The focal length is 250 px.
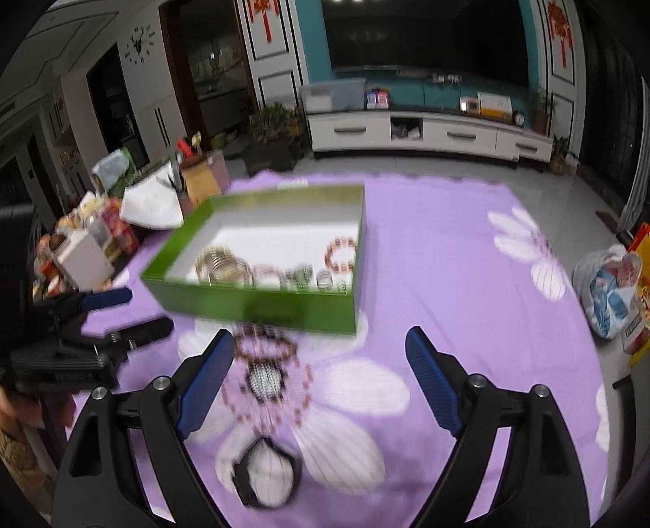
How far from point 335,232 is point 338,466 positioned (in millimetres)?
316

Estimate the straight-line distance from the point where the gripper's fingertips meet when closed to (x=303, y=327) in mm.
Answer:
133

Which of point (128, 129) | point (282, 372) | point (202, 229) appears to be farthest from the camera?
point (128, 129)

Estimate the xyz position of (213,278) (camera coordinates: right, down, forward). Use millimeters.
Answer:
(-146, 20, 315)

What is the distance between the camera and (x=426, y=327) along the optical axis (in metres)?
0.244

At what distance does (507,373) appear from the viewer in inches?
7.19

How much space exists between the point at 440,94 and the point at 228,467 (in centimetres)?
229.4

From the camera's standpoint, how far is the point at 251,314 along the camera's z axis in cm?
25.7

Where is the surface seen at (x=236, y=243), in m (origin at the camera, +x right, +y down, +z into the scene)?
(-0.144, -0.034, 0.404)

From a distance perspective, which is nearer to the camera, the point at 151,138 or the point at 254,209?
the point at 254,209

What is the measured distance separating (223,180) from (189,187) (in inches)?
6.19

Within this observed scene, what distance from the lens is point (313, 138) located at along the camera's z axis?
5.667ft

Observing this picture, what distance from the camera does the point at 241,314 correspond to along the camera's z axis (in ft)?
0.857

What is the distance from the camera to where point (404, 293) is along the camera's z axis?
0.927 feet

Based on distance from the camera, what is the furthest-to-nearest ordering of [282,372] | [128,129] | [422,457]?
[128,129], [282,372], [422,457]

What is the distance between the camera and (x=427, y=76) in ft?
4.655

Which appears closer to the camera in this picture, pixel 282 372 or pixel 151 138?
pixel 282 372

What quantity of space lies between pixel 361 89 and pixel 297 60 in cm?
65.3

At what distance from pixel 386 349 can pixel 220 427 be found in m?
0.184

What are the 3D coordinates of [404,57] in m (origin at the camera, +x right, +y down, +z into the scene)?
(0.623, -1.556, 1.325)

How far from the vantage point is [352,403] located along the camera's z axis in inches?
7.83

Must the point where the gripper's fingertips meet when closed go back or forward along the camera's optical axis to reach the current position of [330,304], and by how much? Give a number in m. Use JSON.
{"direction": "forward", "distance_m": 0.090}

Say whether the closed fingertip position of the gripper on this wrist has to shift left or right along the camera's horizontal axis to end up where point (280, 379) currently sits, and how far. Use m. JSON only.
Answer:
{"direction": "left", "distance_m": 0.041}

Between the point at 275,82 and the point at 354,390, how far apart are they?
7.419 ft

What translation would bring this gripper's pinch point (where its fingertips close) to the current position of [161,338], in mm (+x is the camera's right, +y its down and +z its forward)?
(-113, 15, 13)

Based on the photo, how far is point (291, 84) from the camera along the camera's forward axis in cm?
168.7

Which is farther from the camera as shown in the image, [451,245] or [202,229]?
[202,229]
